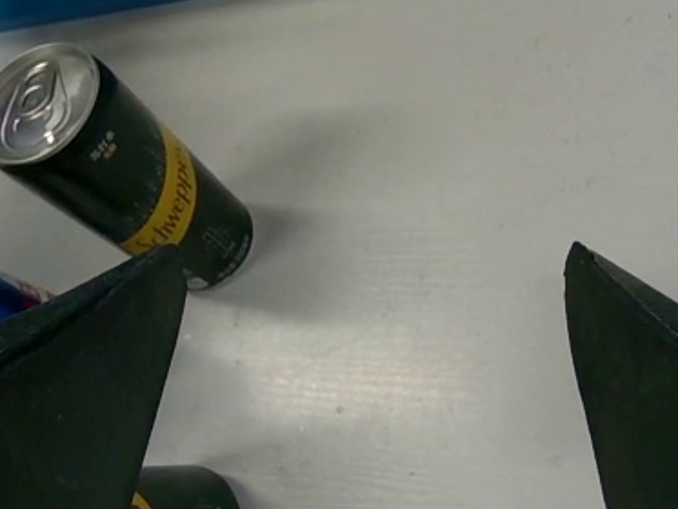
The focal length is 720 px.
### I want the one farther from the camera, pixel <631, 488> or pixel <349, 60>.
pixel <349, 60>

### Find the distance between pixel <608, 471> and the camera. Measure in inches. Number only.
4.7

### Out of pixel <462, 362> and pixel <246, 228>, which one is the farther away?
pixel <246, 228>

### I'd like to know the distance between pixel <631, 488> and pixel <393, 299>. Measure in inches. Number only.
9.8

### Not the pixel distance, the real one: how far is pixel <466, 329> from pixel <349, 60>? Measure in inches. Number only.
6.9

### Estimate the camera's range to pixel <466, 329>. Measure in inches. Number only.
13.2

